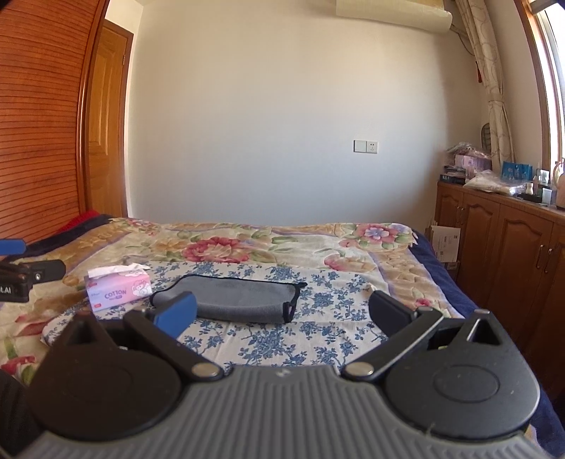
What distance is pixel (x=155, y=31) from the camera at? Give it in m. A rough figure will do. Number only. 1.55
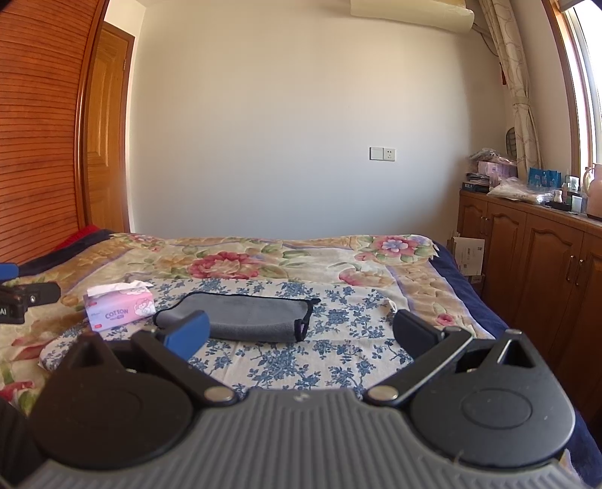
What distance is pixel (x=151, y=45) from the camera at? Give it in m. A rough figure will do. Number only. 1.56
